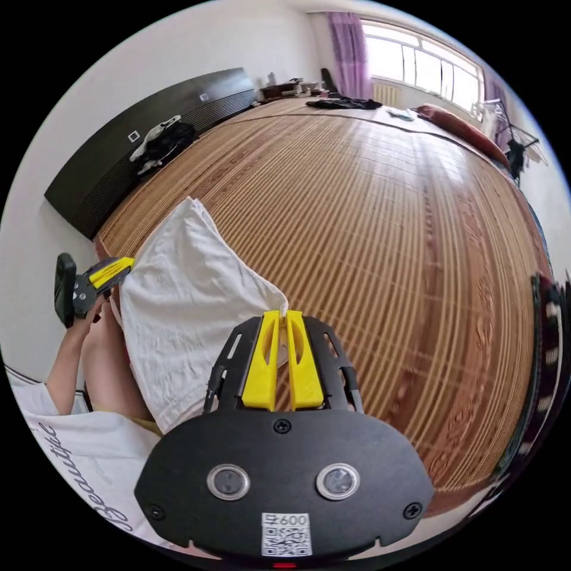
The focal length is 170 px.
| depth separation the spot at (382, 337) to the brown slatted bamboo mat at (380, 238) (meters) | 0.059 |
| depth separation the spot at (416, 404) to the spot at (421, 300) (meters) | 0.060 |
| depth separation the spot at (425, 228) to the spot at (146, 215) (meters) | 0.237 |
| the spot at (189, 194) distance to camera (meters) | 0.474 |
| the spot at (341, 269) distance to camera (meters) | 0.274 |
